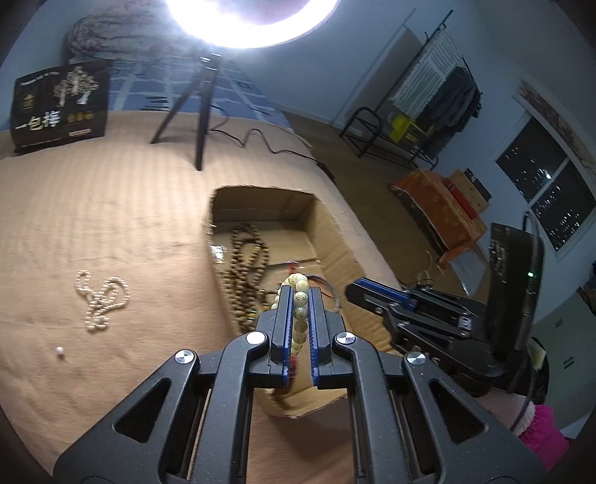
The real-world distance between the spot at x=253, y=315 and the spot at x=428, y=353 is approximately 0.6 feet.
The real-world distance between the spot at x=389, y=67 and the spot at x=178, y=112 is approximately 6.9 feet.
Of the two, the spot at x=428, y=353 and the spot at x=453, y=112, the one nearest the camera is the spot at x=428, y=353.
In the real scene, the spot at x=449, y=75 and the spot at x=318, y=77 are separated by 4.3 feet, point to point.
